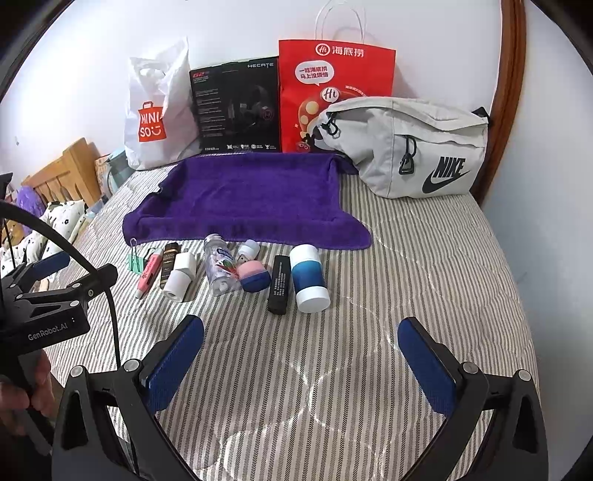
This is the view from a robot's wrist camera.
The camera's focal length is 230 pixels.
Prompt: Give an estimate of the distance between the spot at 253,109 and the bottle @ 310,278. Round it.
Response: 0.40 m.

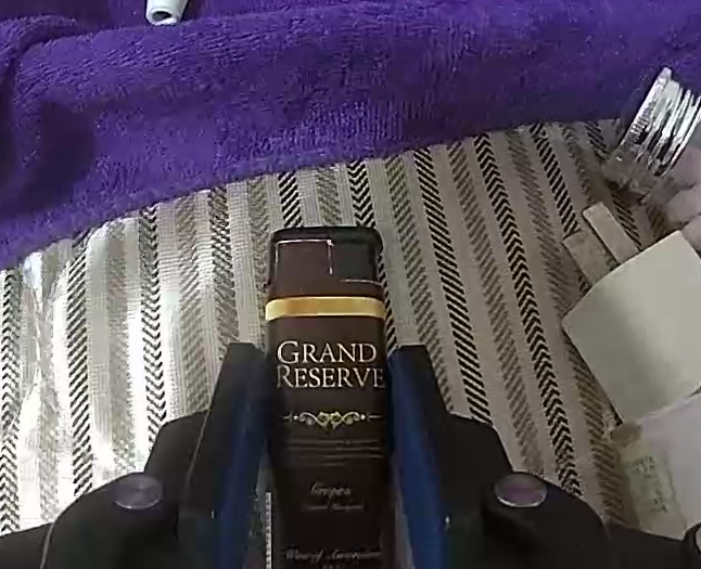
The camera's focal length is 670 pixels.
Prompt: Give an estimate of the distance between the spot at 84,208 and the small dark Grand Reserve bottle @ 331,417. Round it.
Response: 0.07 m.

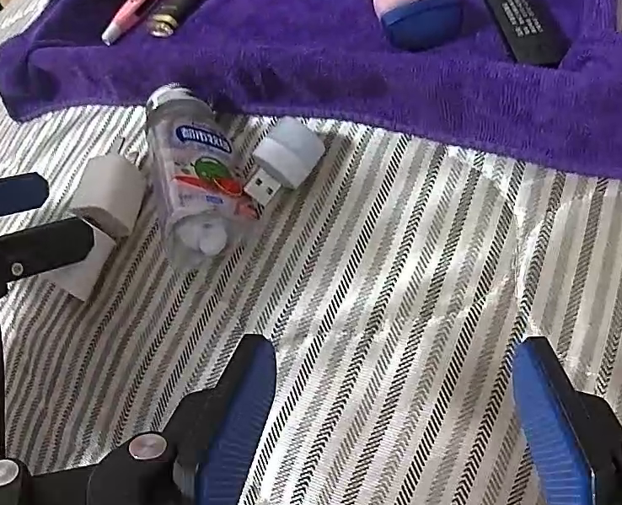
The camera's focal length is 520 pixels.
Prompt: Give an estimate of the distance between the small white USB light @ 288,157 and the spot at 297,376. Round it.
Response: 0.08 m.

